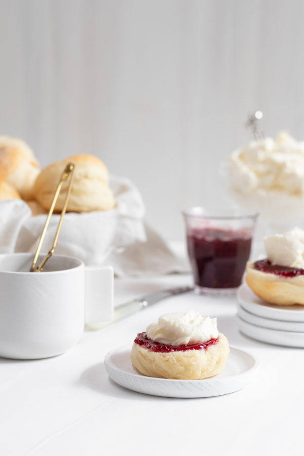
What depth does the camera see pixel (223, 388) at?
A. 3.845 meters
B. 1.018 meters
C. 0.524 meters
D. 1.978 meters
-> C
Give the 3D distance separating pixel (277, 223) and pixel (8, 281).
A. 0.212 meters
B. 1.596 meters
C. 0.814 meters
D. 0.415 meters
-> D
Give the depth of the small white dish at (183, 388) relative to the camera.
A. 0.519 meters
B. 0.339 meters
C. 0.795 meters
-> A
